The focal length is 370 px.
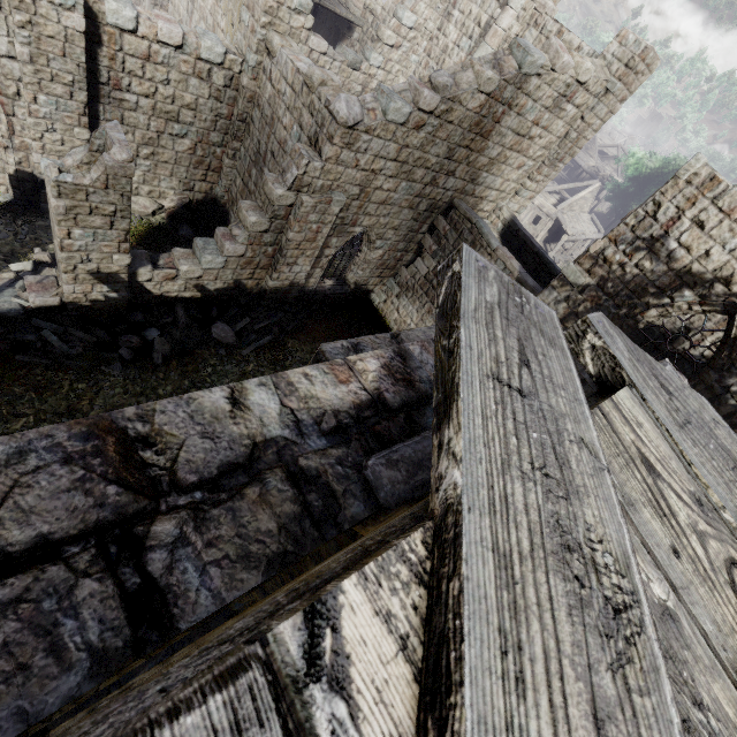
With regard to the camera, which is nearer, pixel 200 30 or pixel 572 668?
pixel 572 668

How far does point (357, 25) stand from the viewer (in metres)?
20.0

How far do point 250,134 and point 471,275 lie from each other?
1400 cm

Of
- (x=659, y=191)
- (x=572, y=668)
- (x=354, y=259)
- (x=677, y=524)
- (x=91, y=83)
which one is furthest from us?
(x=354, y=259)

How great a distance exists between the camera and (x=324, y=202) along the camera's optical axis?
34.0ft

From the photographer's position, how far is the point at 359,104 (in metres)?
9.12

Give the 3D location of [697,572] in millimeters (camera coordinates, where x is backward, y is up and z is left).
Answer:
(-1274, -707, -1137)

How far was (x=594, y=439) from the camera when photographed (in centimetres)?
120

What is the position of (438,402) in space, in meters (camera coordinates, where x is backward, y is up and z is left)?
(-1.12, -0.10, -0.21)

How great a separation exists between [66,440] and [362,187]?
37.5 feet

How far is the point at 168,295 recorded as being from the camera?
10922 mm

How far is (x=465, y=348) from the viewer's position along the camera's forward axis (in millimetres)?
1136

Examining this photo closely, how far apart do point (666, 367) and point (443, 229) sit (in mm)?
12742

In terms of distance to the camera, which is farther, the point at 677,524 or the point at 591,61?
the point at 591,61

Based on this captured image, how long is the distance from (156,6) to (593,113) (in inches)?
732

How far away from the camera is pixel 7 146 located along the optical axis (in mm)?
10320

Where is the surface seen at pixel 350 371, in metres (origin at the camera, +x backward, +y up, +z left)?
(-1.86, -0.01, 0.09)

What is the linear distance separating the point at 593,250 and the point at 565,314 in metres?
1.70

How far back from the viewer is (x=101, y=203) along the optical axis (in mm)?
7594

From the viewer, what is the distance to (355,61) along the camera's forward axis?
55.4 ft

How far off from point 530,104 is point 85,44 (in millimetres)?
12228

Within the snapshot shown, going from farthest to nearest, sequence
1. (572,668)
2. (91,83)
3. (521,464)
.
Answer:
(91,83) > (521,464) > (572,668)
